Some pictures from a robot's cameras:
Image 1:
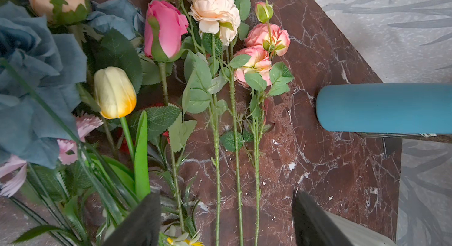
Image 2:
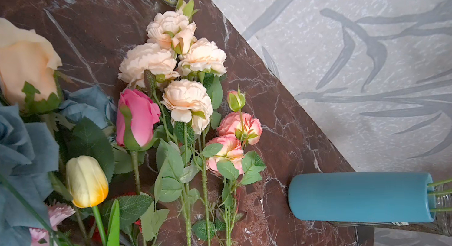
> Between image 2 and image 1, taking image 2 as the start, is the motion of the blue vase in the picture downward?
no
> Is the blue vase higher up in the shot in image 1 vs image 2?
yes
